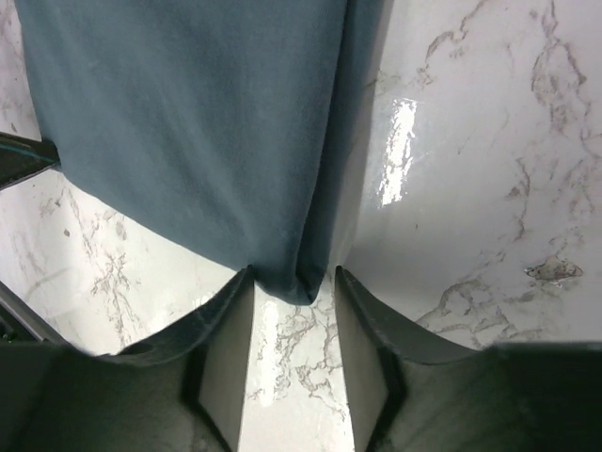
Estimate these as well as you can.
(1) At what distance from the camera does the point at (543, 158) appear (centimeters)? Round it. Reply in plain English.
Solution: The point at (543, 158) lies at roughly 10 cm from the camera.
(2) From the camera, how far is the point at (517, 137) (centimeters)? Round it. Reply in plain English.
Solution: In camera coordinates, the point at (517, 137) has a depth of 10 cm.
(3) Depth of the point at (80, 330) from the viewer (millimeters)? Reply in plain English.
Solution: In this image, the depth of the point at (80, 330) is roughly 353 mm.
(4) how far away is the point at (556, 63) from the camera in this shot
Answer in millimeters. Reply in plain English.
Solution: The point at (556, 63) lies at roughly 95 mm from the camera.
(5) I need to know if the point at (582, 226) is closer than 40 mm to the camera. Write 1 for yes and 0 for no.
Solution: 0
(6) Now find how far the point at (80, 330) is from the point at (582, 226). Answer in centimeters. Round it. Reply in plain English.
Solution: Taking depth into account, the point at (582, 226) and the point at (80, 330) are 40 cm apart.
